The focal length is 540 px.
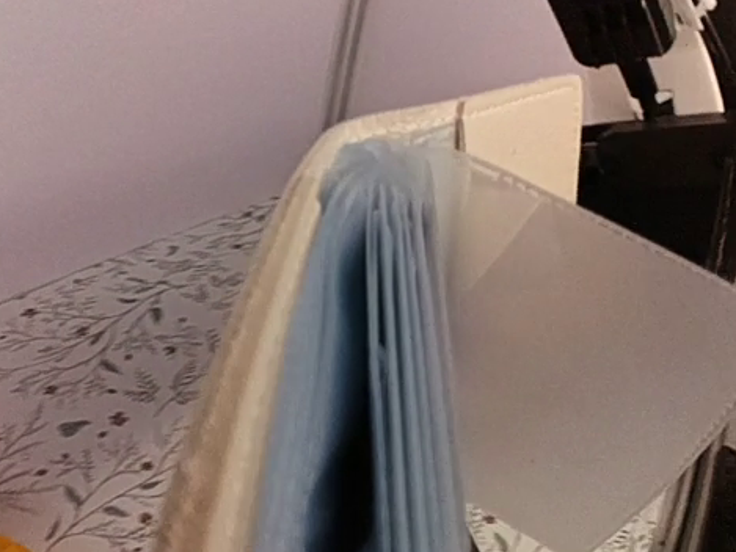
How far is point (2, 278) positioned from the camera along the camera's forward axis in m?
0.516

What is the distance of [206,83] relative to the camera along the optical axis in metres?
0.617

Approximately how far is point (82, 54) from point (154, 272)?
0.278m

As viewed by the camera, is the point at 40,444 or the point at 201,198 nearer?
the point at 40,444

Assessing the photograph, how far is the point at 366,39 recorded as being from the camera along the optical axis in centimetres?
81.3

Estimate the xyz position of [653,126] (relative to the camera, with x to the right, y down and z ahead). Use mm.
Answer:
(95, -48, 155)

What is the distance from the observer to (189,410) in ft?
1.576

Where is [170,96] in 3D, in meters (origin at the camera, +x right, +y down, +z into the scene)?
(-0.238, -0.212, 0.586)

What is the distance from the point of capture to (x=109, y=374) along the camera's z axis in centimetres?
49.0

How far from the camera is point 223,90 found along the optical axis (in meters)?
0.643

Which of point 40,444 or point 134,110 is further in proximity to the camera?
point 134,110

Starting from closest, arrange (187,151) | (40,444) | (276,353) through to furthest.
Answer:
(276,353)
(40,444)
(187,151)

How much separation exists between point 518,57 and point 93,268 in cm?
62.8

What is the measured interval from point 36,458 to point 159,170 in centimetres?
38.1

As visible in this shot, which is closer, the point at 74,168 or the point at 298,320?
the point at 298,320

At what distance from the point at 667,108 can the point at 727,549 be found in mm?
510

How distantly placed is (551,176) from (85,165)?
56.3 centimetres

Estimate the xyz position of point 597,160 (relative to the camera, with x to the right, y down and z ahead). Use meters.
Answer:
(0.081, -0.040, 0.173)

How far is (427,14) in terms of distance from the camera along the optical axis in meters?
0.734

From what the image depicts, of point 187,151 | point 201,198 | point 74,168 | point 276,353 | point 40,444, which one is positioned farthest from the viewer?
point 201,198

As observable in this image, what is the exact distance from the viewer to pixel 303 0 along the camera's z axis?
66.2cm

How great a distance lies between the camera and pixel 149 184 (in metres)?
0.631
